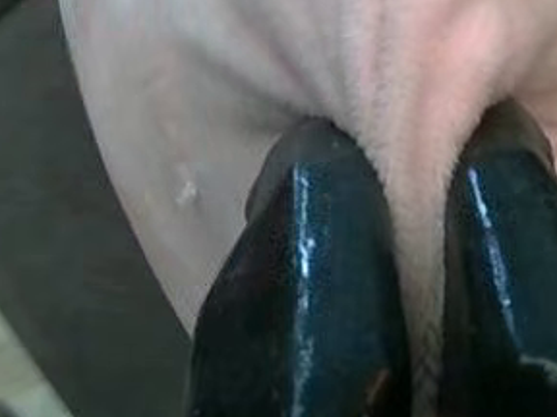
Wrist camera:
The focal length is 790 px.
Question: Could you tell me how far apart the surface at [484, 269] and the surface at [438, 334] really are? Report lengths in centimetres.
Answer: 1.0 centimetres

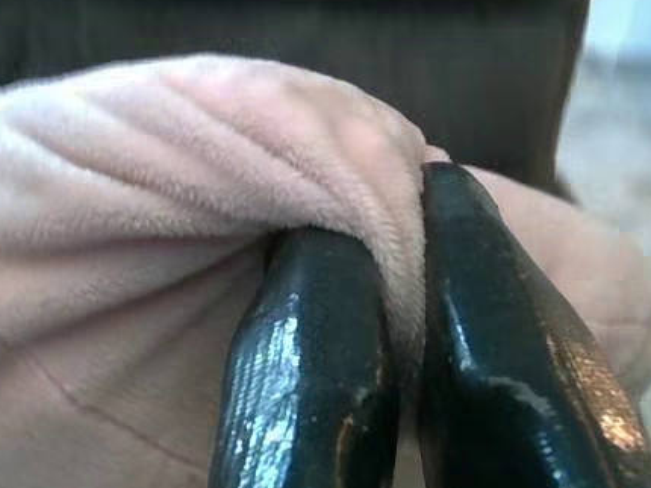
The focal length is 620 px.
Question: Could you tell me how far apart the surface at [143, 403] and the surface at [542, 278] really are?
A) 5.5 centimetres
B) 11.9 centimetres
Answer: A

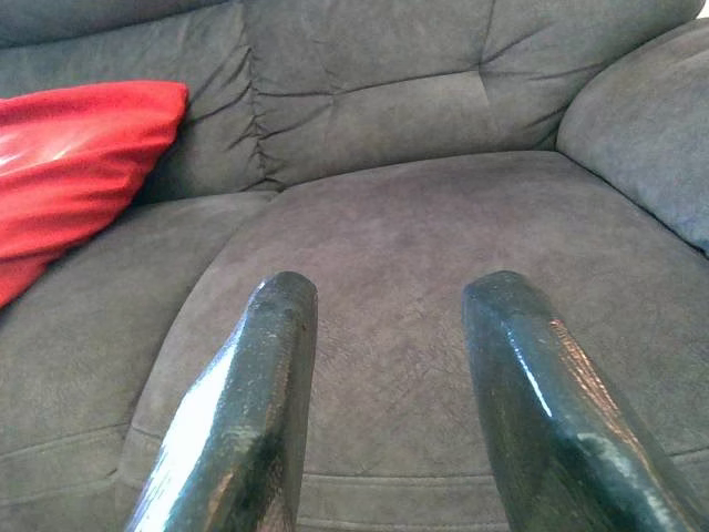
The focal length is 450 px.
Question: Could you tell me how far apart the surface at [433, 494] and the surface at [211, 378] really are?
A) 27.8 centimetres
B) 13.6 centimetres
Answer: A

